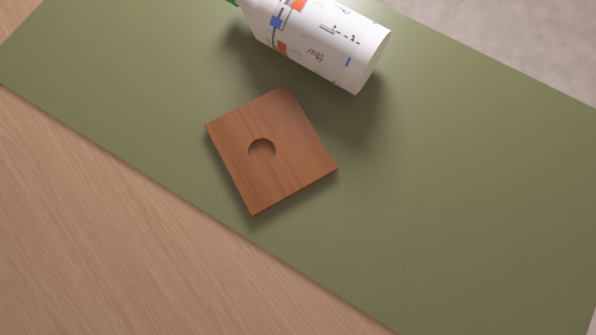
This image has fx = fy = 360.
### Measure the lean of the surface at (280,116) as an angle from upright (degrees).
90

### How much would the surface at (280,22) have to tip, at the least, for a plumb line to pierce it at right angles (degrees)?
43

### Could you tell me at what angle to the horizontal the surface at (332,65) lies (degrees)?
65

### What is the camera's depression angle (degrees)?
76

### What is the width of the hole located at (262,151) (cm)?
2.7

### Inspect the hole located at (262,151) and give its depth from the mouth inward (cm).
0.6

